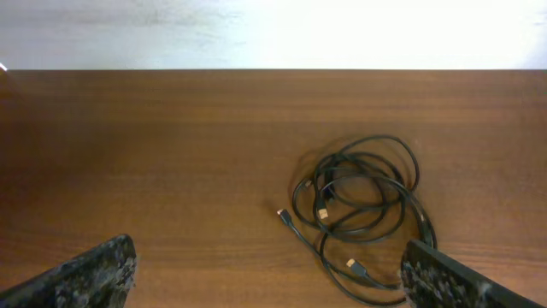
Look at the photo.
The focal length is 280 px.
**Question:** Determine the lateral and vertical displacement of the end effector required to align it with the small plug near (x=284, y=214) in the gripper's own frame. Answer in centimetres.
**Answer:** Right 1.6 cm; down 21.8 cm.

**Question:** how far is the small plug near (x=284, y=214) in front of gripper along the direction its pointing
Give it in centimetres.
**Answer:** 29.7 cm.

